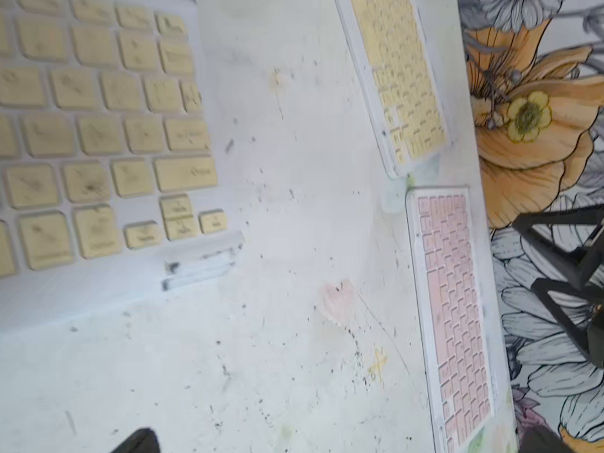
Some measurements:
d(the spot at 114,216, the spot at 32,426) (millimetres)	81
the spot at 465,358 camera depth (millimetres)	374
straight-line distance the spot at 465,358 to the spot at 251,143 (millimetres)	307
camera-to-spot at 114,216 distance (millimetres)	160
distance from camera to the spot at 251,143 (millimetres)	231
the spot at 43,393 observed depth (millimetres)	156
